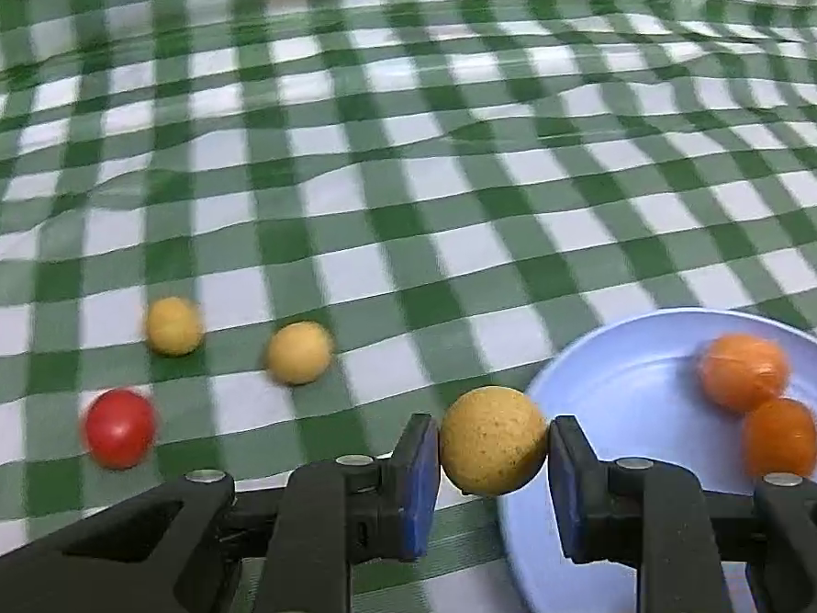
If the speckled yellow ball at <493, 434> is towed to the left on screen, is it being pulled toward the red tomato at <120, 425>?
Yes.

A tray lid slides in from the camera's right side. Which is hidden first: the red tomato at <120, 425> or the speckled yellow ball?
The speckled yellow ball.

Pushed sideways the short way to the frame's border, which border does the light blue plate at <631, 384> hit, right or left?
Right.

